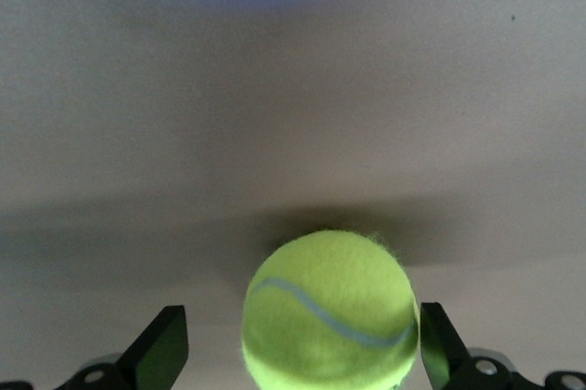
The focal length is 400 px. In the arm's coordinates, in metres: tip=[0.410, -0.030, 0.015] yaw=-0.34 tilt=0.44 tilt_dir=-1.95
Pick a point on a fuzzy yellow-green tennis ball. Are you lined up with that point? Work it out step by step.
Fuzzy yellow-green tennis ball: at (331, 329)
Where the gripper would land: (307, 270)
Offset right in the picture ≈ 0.012 m
Offset up in the picture ≈ 0.027 m (measured parallel to the ground, though from here the point appears below the landing spot)
Picture right, in the arm's axes = (cos(yaw), sin(yaw)) = (cos(-0.34), sin(-0.34)) = (0.943, -0.333)
Picture up, in the arm's axes = (-sin(yaw), cos(yaw)) = (0.333, 0.943)
Move = offset right × picture right + offset up × picture up = 0.012 × (0.943, -0.333) + 0.027 × (0.333, 0.943) = (0.020, 0.021) m
Goal = tip + move = (0.410, -0.030) + (0.020, 0.021) = (0.430, -0.009) m
Length of the move = √(0.020² + 0.021²) = 0.029 m
Lined up (within 0.02 m)? 0.029 ≥ 0.02, so no
